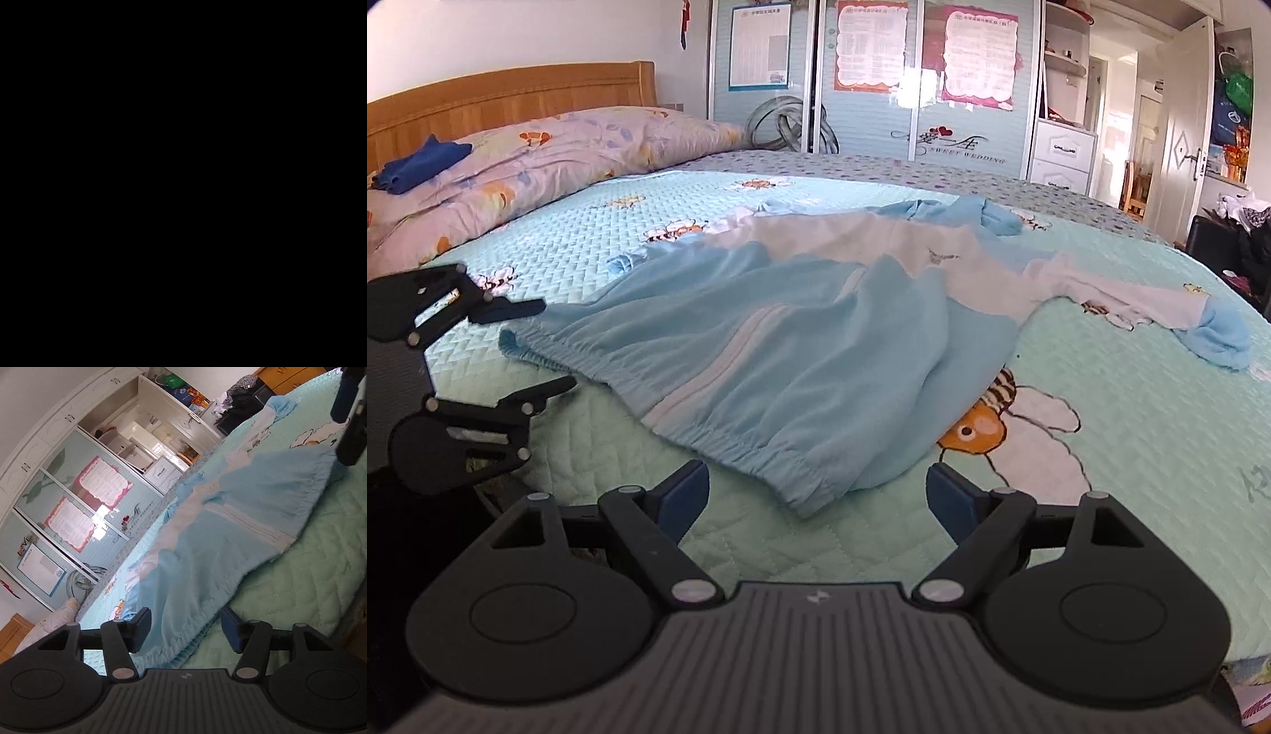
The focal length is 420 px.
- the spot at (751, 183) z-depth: 35 inches.
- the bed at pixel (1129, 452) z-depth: 8 inches.
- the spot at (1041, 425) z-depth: 9 inches.
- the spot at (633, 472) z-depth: 8 inches.
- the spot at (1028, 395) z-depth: 10 inches.
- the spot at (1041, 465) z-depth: 8 inches.
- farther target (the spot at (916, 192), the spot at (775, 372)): The spot at (916, 192).
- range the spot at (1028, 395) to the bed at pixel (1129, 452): 3 inches.
